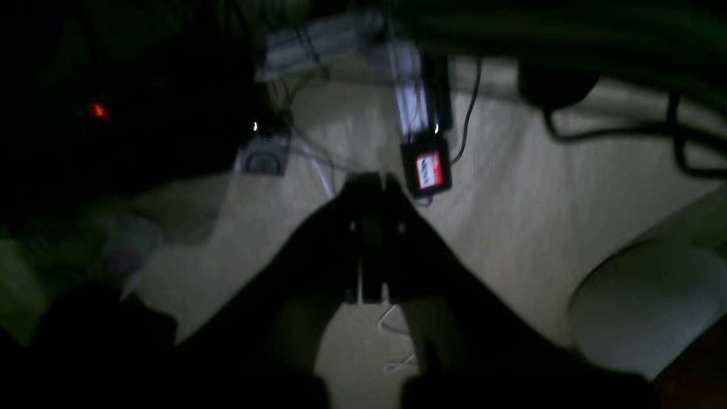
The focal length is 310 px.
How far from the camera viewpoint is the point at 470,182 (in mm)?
794

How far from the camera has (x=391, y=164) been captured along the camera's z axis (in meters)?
0.708

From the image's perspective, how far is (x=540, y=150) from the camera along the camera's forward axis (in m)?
0.771

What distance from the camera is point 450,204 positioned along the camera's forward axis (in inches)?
32.21

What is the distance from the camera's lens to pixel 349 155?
0.682 metres

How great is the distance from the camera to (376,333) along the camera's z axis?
35.05 inches

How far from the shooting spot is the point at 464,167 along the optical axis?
76.7cm

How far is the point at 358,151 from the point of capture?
0.682 meters

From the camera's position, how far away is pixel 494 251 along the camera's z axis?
3.039ft
